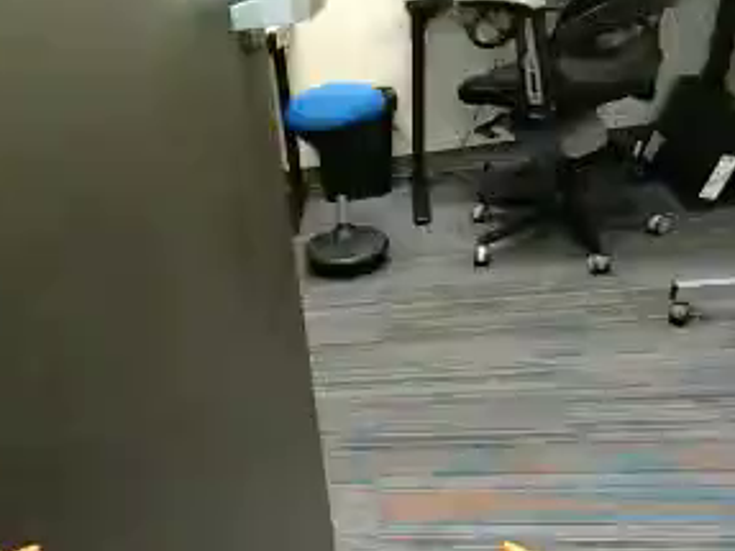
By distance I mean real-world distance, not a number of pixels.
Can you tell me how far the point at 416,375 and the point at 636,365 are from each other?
553mm

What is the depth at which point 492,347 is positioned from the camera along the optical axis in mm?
1844

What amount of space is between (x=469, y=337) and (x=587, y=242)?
1.953ft

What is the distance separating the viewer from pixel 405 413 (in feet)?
5.259

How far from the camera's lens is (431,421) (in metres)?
1.569

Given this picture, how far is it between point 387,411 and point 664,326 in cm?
81.7

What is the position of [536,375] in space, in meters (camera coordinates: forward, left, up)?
(1.709, -0.441, -0.270)

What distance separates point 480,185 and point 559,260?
672 millimetres

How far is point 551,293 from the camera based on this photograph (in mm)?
2090

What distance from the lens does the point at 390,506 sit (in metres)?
1.313

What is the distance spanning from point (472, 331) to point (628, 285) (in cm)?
52.0

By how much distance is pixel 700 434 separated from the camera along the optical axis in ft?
4.854

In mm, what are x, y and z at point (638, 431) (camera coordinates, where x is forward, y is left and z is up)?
(1497, -619, -366)

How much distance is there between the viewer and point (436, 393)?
1674 mm

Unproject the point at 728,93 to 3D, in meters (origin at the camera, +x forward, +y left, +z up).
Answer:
(2.773, -1.313, 0.634)

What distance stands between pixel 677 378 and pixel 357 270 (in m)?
1.097

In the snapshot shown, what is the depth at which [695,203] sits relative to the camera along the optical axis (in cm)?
257.7

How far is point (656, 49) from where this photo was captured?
217.6 centimetres
